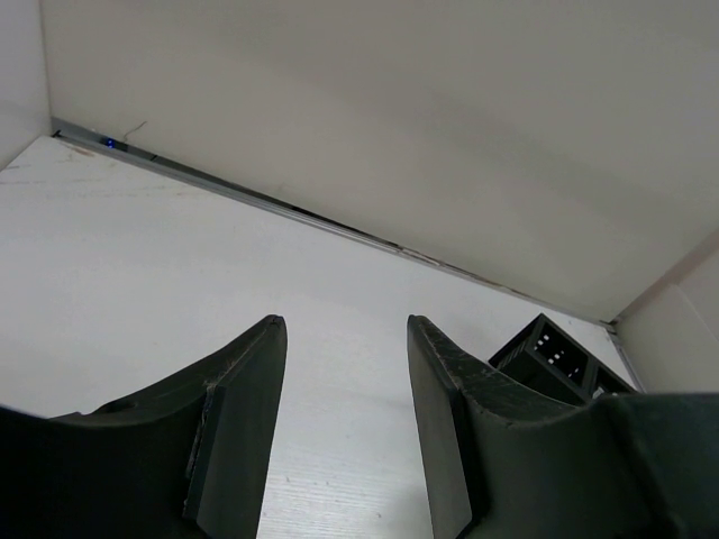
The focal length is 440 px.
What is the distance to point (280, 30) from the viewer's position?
56.7cm

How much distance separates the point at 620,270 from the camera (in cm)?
89.6

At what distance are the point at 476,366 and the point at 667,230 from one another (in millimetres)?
927

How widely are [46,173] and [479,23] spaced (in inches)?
23.66

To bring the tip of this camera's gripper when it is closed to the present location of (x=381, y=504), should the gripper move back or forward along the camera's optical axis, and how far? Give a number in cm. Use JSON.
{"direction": "forward", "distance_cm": 32.3}

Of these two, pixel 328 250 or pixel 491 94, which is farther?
pixel 328 250

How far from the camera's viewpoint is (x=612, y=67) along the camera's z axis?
2.020 feet

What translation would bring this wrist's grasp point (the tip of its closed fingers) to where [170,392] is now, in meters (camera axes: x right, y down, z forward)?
(-0.030, 0.006, -0.067)

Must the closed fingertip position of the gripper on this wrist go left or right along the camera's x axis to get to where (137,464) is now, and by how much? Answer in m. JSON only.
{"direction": "left", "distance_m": 0.022}

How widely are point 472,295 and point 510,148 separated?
26.7 centimetres

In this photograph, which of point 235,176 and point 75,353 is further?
point 235,176

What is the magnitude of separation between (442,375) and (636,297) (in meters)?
1.04

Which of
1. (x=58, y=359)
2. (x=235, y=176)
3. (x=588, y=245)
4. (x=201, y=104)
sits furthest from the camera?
(x=588, y=245)

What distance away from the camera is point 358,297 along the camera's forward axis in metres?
0.68

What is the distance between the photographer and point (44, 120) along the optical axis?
615mm

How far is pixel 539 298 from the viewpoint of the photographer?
0.95 metres

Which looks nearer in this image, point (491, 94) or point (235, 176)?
point (491, 94)

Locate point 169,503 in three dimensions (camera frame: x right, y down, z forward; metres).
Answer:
(-0.029, 0.034, 0.064)

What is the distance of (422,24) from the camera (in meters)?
0.57

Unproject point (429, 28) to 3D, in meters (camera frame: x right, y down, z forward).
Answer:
(0.088, -0.323, 0.571)

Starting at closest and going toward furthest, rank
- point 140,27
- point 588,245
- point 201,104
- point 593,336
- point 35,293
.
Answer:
point 35,293, point 140,27, point 201,104, point 588,245, point 593,336

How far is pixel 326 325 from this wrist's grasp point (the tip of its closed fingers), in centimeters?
46.5

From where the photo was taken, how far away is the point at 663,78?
0.63 m

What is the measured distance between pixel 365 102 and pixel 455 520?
631 millimetres

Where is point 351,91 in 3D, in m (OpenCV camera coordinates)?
(-0.017, -0.263, 0.626)

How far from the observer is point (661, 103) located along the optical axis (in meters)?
0.66

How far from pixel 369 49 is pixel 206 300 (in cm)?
39.4
